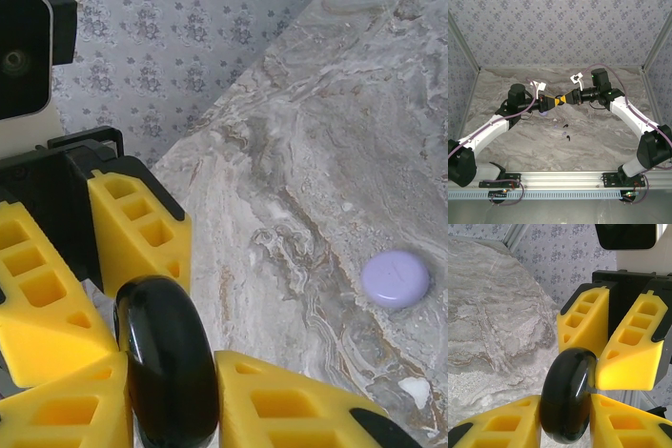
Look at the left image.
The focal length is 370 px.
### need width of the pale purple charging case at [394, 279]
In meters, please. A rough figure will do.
Probably around 0.05 m.

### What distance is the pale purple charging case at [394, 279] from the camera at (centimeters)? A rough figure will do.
30 cm.

